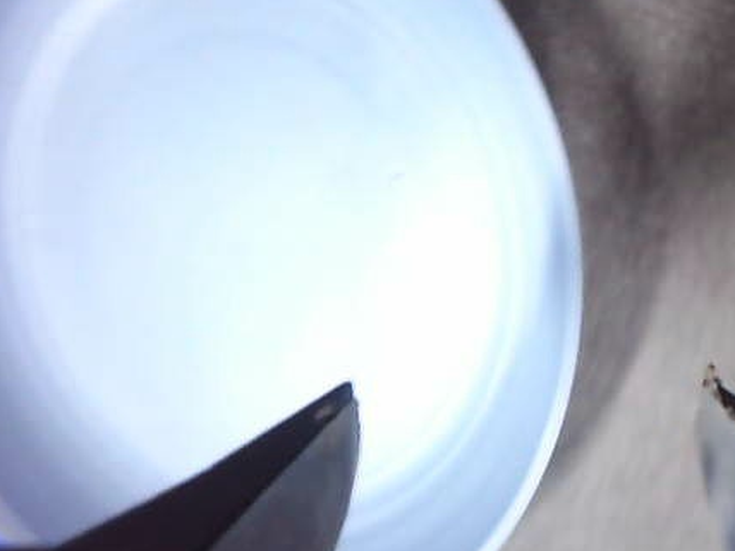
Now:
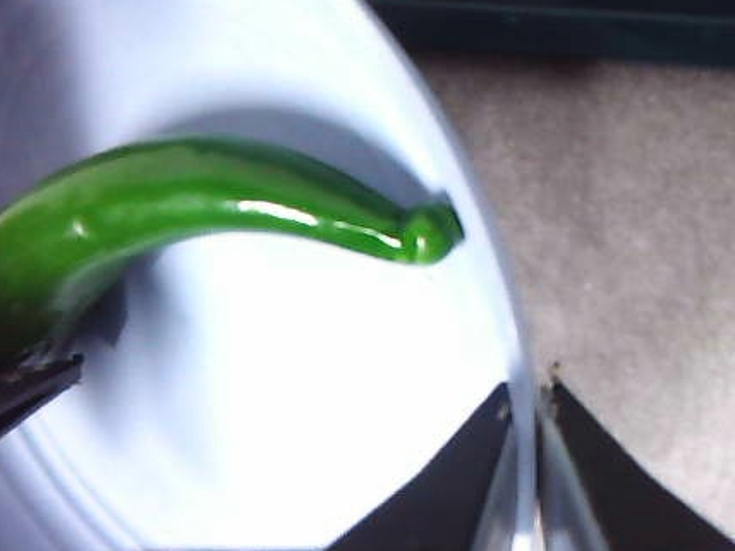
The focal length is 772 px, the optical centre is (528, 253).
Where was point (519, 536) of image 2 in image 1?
moved
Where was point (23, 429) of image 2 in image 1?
out of view
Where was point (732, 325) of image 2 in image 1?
[659, 245]
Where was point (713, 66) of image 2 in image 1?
out of view
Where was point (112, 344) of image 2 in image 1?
out of view
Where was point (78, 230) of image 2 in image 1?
out of view
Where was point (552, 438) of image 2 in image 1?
on the gripper
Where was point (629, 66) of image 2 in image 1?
out of view
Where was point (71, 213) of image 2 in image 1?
out of view
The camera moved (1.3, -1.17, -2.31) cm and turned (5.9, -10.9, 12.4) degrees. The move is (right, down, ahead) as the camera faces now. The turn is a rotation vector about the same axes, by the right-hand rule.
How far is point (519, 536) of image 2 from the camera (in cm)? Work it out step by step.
Match in image 1: it moved, so can't triangulate
Depth by eye ≈ 12.1 cm
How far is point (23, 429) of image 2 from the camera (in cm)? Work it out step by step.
Match in image 1: out of view, so can't triangulate
Depth by eye ≈ 20.2 cm
